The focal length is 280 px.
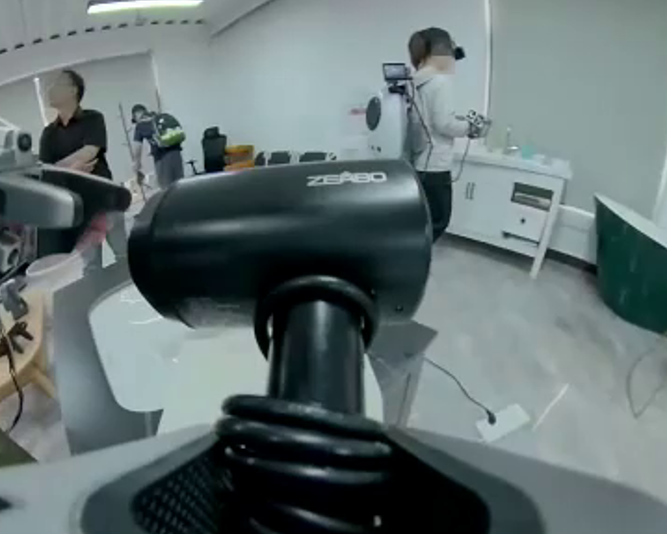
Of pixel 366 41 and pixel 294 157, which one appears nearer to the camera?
pixel 366 41

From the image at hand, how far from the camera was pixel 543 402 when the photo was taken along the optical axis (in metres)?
1.024

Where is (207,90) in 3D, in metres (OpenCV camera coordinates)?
(-2.069, -3.034, 4.102)

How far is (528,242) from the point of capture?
6.233ft

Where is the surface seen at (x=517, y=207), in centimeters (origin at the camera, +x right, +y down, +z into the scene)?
(133.5, -44.8, 185.5)

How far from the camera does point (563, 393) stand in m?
1.048

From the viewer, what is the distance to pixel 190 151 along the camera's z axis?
4328 millimetres

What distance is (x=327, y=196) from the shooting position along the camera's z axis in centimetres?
9.7

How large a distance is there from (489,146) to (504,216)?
32.87 inches

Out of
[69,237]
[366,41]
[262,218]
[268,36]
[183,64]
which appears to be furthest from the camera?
[183,64]

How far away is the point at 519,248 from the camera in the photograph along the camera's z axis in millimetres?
1952

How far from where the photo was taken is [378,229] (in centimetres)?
9.5

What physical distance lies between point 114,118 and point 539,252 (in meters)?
5.500

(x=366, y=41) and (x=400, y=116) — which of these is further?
(x=366, y=41)

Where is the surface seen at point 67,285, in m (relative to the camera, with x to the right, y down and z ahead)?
(-0.736, 0.036, 0.589)

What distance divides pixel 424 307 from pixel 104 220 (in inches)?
65.68

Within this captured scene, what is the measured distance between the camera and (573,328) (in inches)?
55.86

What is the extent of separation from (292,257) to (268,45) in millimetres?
4453

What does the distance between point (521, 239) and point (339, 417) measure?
7.711 feet

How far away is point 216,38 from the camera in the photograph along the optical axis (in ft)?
12.377

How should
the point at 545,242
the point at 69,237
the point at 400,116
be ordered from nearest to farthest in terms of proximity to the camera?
the point at 69,237 < the point at 400,116 < the point at 545,242

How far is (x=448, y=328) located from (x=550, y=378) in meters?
0.592
